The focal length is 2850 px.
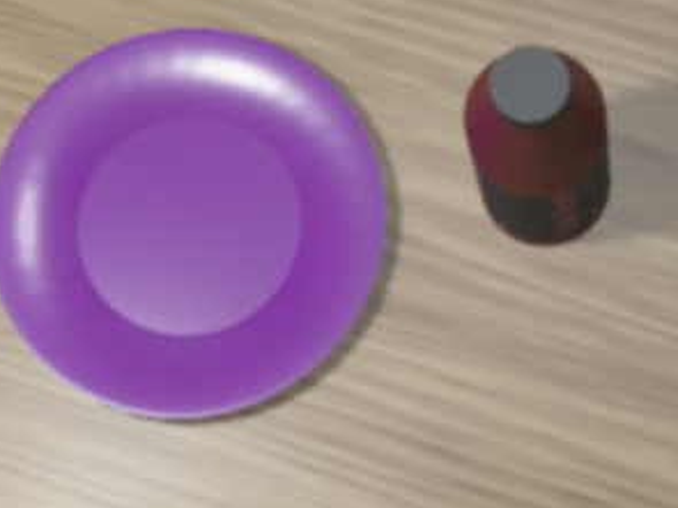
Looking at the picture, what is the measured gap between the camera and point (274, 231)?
1.222 meters

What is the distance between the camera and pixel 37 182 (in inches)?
48.44

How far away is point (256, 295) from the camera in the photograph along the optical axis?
121.7 centimetres

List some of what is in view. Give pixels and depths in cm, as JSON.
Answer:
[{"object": "plate", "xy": [185, 221], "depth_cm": 122.7}, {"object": "bottle", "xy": [538, 145], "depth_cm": 108.5}]

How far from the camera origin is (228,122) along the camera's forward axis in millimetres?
1234

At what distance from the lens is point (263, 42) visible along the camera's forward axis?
123.0 cm

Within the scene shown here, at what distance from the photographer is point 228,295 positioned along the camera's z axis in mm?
1218

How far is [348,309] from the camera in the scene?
1201 mm

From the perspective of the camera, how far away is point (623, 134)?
1.219 metres
